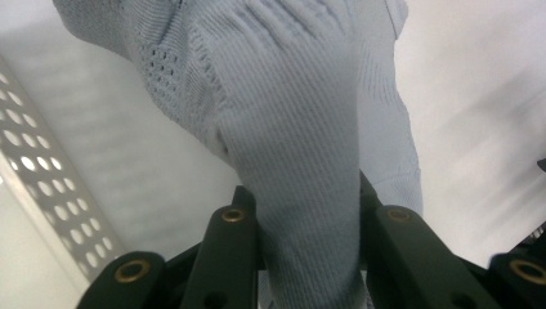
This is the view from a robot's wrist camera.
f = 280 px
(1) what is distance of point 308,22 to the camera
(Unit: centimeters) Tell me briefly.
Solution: 6.6 cm from the camera.
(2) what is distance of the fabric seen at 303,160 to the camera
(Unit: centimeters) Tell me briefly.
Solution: 6.8 cm from the camera.
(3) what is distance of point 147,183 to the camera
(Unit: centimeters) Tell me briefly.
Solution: 21.2 cm from the camera.
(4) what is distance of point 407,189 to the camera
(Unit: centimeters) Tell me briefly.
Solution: 13.7 cm from the camera.
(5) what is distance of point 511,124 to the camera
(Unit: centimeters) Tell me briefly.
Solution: 31.9 cm from the camera.
